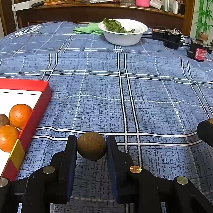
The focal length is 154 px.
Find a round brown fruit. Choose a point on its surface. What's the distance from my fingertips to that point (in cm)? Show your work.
Where the fingertips would meet: at (87, 141), depth ≈ 13.1 cm
Round brown fruit: at (91, 149), depth ≈ 10.5 cm
Ahead = object depth - fingertip depth = 10.5 - 13.1 = -2.6 cm
Right of the fingertips ≈ 0.3 cm
Down from the fingertips ≈ -0.1 cm
Total distance = √(ahead² + right² + down²) = √((-2.6)² + 0.3² + (-0.1)²) = 2.6 cm
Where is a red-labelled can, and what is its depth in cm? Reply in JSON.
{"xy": [197, 53], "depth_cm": 35.2}
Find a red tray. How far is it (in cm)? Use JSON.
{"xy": [43, 100], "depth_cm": 21.9}
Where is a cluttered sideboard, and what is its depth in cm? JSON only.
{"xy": [99, 9], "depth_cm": 73.2}
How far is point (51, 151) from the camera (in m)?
0.171
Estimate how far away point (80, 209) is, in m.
0.120
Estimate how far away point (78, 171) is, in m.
0.153
